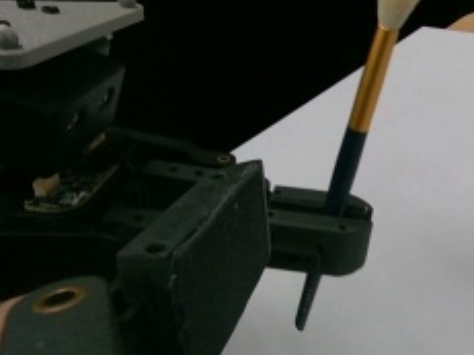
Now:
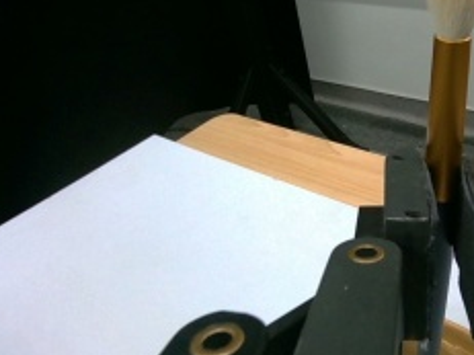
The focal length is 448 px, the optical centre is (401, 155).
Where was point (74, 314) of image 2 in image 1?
[405, 127]
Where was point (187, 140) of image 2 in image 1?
[454, 28]
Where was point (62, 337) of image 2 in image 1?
[401, 139]
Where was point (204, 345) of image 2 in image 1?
on the gripper
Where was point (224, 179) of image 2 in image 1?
out of view
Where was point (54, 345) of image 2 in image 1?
[397, 143]
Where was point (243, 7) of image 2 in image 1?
out of view
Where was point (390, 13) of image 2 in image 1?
out of view
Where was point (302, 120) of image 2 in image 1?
out of view
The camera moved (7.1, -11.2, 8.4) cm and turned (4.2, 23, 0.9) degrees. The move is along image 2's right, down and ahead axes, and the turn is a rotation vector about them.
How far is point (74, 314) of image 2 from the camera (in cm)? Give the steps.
Same point in image 1: (405, 127)
Lens distortion: small
With the camera's turn undone = (405, 127) rotated by (-4.2, -23, -0.9) degrees = (215, 161)
Parallax in y = 161 − 314 = -153 px
Pixels from centre = 161 − 155 = 6 px
Depth = (focal length × move down − pixels from centre × move ahead) / parallax = (448 × (-11.2) − 6 × 8.4) / (-153) = (-5017.6 − 50.4) / (-153) = -5068 / (-153) = 33.1 cm
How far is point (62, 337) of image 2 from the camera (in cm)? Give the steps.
Same point in image 1: (401, 139)
Lens distortion: small
With the camera's turn undone = (401, 139) rotated by (-4.2, -23, -0.9) degrees = (211, 174)
Parallax in y = 174 − 337 = -163 px
Pixels from centre = 174 − 155 = 19 px
Depth = (focal length × move down − pixels from centre × move ahead) / parallax = (448 × (-11.2) − 19 × 8.4) / (-163) = (-5017.6 − 159.6) / (-163) = -5177.2 / (-163) = 31.8 cm
